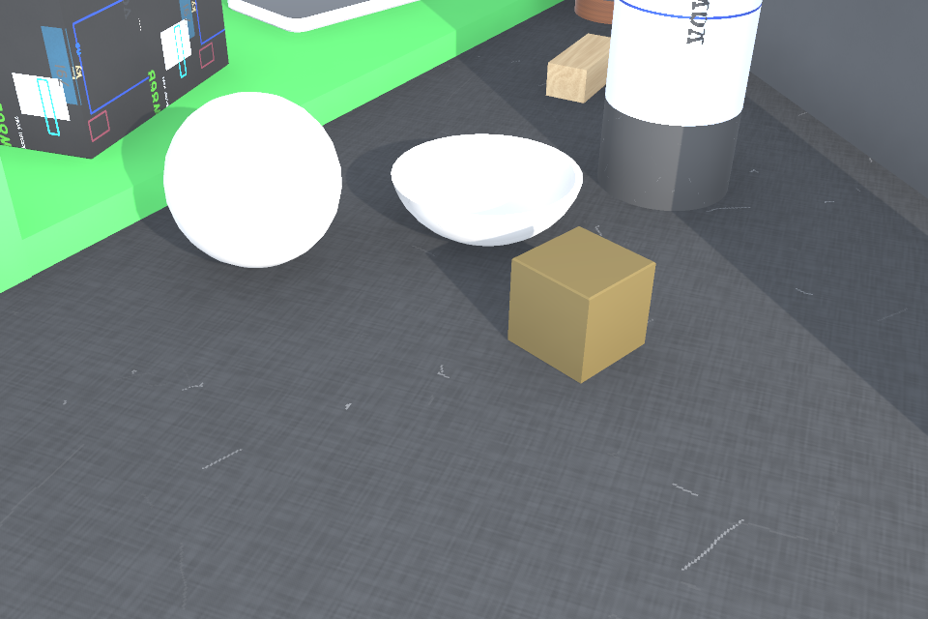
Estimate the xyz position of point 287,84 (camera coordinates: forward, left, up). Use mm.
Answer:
(513, 91, 116)

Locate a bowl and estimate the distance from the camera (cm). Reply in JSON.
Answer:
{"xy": [486, 187], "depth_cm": 44.2}

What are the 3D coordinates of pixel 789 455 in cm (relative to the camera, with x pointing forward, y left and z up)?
(30.6, -10.0, -4.5)

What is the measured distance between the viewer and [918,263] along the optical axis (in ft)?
1.33

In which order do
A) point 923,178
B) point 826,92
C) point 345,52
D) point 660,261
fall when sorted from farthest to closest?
point 345,52, point 826,92, point 923,178, point 660,261

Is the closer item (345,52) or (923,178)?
(923,178)

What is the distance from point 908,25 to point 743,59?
0.322 ft

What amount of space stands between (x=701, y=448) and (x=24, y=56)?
0.32 meters

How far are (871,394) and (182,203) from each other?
248 mm

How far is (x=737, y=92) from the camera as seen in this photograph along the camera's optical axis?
0.42 meters

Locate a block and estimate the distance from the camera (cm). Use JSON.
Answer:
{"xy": [579, 69], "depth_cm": 53.2}

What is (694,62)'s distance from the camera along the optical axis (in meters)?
0.40

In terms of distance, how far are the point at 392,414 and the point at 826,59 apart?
32.8 centimetres

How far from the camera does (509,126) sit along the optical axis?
513 mm

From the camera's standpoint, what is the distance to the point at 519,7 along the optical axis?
2.127ft

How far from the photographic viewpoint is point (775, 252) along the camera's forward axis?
0.41 meters

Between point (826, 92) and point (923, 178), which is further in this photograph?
point (826, 92)

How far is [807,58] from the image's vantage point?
0.53 m

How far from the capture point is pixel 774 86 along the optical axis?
56.3 centimetres
